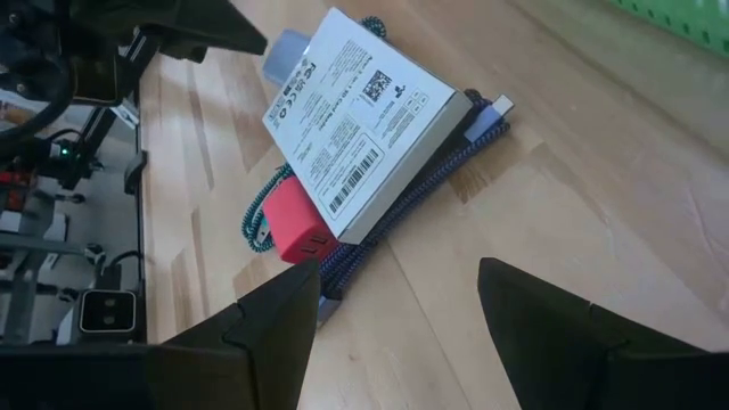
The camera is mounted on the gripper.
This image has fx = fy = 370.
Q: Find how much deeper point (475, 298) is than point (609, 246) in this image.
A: 0.026 metres.
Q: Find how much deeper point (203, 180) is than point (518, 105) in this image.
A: 0.185 metres.
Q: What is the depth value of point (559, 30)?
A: 0.166 metres.
